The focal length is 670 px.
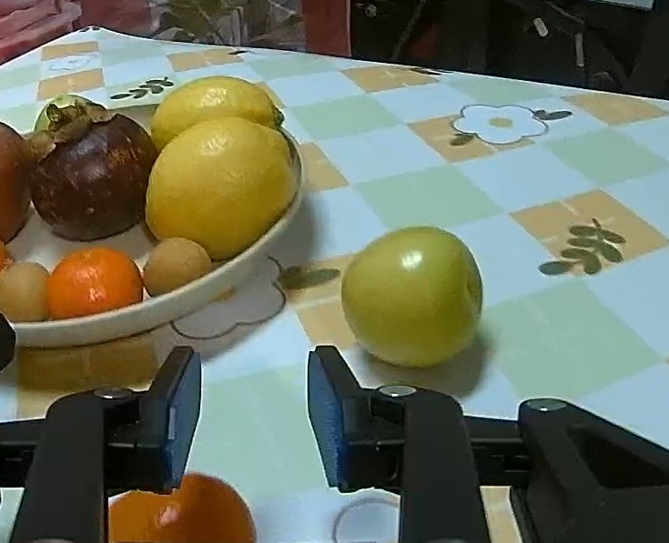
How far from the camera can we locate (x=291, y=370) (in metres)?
0.232

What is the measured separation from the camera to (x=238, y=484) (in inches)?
7.62

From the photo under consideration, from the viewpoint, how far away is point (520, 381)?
0.219 meters

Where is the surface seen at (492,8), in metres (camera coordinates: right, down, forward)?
(0.280, -0.438, 1.076)

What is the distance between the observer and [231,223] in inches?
9.87

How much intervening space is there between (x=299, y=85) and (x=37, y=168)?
8.80 inches

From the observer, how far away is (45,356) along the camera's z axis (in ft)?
0.789

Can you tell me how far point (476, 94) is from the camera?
0.415 meters

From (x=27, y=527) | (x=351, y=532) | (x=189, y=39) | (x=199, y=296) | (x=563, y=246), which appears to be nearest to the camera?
(x=27, y=527)

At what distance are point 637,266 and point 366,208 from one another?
12.5 centimetres

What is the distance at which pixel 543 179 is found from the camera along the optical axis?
1.056ft

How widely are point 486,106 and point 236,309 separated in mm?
219

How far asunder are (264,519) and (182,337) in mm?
88

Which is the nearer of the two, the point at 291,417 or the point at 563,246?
the point at 291,417

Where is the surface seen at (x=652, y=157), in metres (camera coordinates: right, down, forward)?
(0.171, -0.056, 0.332)

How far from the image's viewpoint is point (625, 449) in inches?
3.18

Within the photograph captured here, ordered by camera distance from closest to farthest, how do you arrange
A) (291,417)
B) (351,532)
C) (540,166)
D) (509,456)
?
(509,456), (351,532), (291,417), (540,166)

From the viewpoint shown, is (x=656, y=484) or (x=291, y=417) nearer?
(x=656, y=484)

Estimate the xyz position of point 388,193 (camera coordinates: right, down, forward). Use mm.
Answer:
(26, -37, 322)

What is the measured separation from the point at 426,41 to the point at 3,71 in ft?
2.756

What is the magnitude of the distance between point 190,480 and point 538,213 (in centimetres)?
20.3

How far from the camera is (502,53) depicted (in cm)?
111.5

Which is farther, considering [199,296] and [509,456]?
[199,296]
